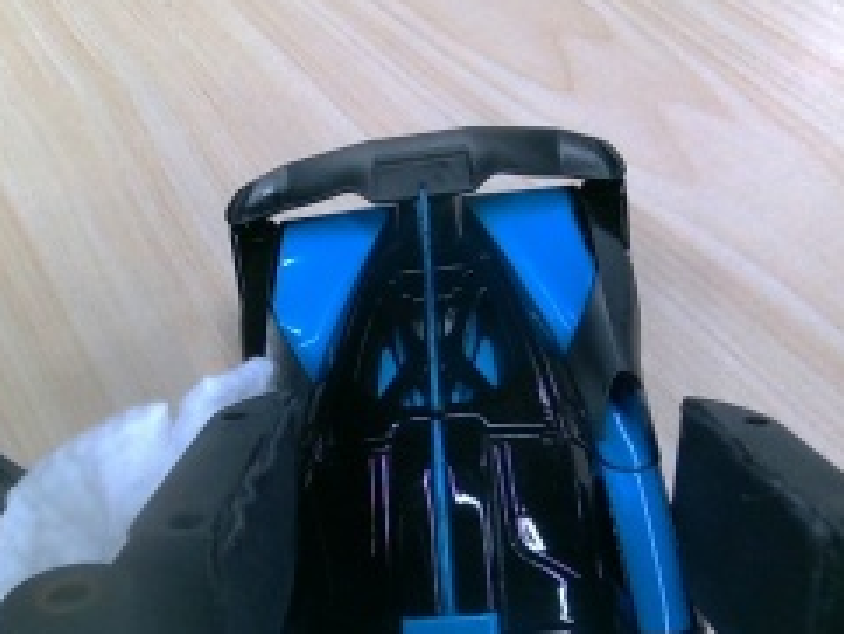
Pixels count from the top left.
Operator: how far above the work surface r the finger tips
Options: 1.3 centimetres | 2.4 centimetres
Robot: 2.4 centimetres
